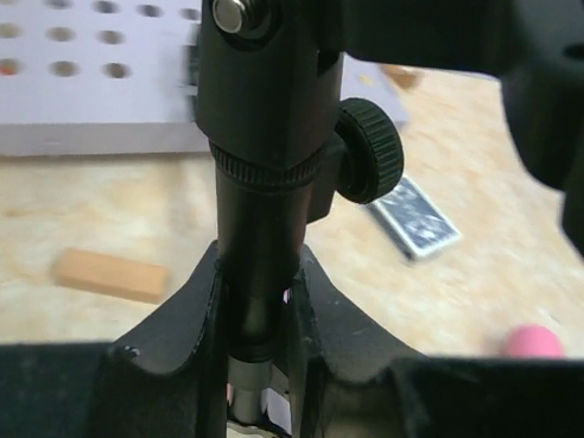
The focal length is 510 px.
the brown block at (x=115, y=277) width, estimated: 28 mm.
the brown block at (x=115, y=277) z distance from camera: 376 mm.
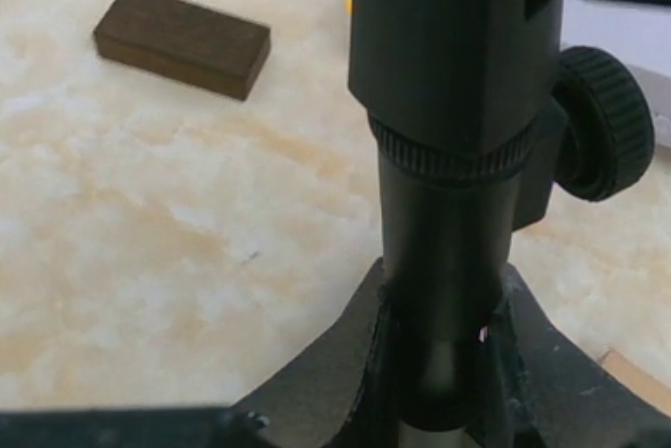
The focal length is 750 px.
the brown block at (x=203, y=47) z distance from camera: 283 mm.
